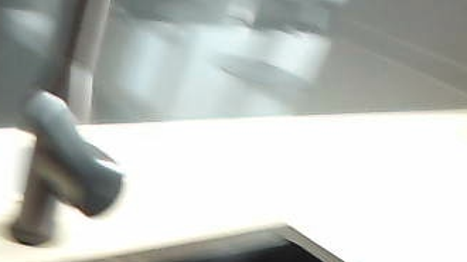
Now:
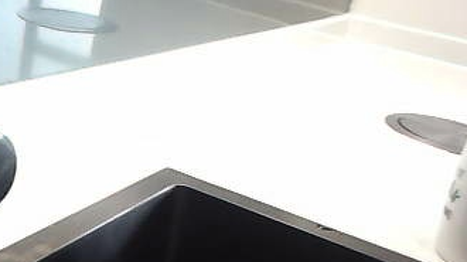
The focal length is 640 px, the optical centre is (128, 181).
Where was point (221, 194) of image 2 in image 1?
[324, 257]
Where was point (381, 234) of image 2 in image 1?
out of view
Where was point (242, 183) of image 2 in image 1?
[352, 252]
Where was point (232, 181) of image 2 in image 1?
[342, 248]
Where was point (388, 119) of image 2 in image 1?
out of view
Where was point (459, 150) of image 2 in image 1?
out of view
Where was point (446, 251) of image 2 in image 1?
out of view
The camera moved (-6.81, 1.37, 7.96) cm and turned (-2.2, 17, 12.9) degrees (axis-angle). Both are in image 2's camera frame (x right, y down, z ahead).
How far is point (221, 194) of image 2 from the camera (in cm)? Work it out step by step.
In image 1: (324, 257)
Lens distortion: small
Without the rotation = (324, 257) rotated by (2.2, -17, -12.9) degrees = (138, 207)
Disparity in x = 138 - 221 = -83 px
Pixels from centre = 138 - 128 = 10 px
Depth = (focal length · move right - pixels from centre · move ahead) / disparity = (640 · (-6.81) - 10 · 7.96) / (-83) = (-4358.4 - 79.6) / (-83) = -4438 / (-83) = 53.5 cm
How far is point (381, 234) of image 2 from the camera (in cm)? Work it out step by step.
In image 1: out of view, so can't triangulate
Depth ≈ 51.5 cm
